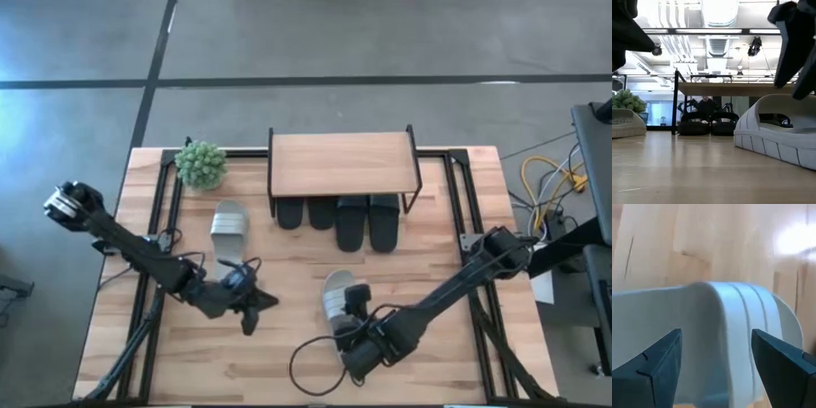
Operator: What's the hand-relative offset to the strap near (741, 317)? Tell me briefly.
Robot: Roughly 1.5 cm right, 0.2 cm up and 2.3 cm forward.
